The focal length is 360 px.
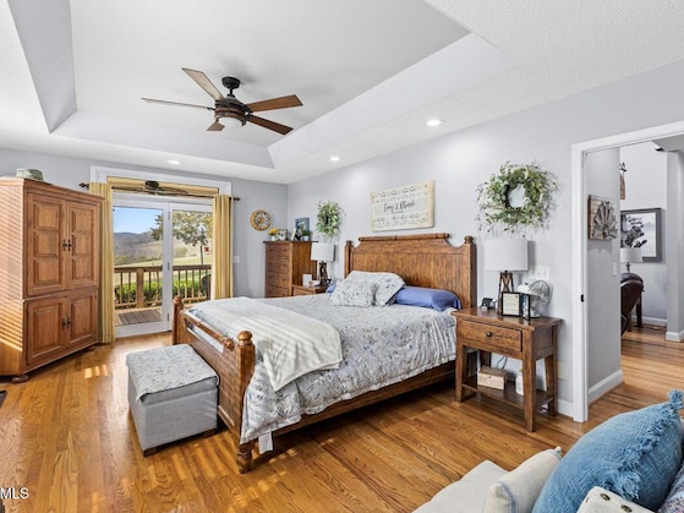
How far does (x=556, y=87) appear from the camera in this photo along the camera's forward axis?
259 cm

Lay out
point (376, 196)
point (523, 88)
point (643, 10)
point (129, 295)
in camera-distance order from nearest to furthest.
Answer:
point (643, 10), point (523, 88), point (376, 196), point (129, 295)

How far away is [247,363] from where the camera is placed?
2.16 meters

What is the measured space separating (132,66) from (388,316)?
3021mm

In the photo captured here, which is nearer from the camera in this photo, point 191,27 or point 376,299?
point 191,27

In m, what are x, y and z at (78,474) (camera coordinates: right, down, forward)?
(-1.51, 1.26, 2.11)

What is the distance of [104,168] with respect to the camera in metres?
4.90

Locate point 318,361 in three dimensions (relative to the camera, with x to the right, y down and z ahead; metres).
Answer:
(-0.15, 0.69, 2.34)

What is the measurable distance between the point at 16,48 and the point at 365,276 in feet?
10.8

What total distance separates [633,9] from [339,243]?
4005 mm

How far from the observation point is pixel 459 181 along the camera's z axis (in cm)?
357

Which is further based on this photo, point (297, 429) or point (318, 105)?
point (318, 105)

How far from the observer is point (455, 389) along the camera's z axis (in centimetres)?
320

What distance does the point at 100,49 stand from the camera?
110 inches

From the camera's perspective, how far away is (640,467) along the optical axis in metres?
0.71

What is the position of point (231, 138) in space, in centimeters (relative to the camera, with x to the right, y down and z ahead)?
(-150, -161, 492)

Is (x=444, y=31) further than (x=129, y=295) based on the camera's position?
No

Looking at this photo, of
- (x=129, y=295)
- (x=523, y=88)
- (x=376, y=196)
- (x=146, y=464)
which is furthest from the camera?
(x=129, y=295)

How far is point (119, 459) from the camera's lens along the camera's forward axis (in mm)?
2258

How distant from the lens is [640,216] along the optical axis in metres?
5.88

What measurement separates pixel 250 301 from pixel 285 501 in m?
1.98

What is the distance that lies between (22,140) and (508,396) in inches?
219

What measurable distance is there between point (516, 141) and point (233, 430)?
3.17 m
